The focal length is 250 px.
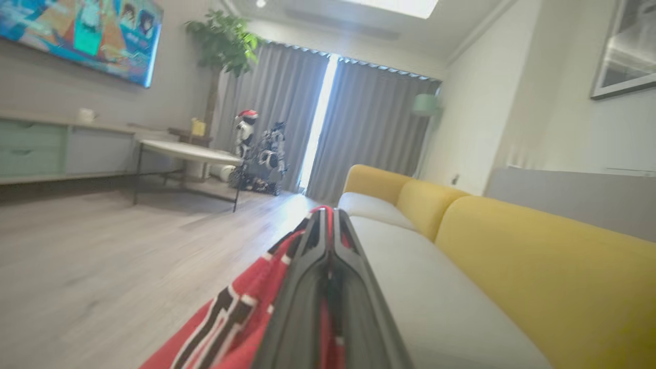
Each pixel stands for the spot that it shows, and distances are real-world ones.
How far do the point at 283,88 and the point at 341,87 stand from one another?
857mm

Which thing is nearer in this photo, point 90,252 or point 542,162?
point 90,252

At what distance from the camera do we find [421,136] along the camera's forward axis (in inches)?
142.61

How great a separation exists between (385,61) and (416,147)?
4.270 ft

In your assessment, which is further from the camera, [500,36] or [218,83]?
[218,83]

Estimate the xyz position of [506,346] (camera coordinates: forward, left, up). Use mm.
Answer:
(575, -424, -360)

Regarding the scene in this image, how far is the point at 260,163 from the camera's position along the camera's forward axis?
332.0 centimetres

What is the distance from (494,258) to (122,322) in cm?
136.1

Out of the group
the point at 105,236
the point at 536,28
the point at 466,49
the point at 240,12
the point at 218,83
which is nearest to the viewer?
the point at 105,236

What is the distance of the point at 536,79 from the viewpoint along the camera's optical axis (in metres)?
1.624

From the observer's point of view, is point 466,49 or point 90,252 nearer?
point 90,252

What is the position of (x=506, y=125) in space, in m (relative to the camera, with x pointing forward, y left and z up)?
(1.674, -1.218, 0.478)

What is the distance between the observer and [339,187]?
12.390 ft

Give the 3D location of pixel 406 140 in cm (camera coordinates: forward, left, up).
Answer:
(364.7, -113.8, 80.3)

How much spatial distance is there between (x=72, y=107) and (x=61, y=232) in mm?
1110

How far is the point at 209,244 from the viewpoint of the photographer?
147.5 centimetres

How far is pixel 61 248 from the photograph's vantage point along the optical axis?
1.060m

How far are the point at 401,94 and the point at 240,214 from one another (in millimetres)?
2825

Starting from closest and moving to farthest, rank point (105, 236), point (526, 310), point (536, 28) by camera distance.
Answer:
point (526, 310)
point (105, 236)
point (536, 28)

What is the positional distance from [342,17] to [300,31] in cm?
68.8

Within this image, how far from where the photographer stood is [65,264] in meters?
0.969

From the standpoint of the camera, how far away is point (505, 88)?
5.884ft

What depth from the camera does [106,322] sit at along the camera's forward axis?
775 millimetres
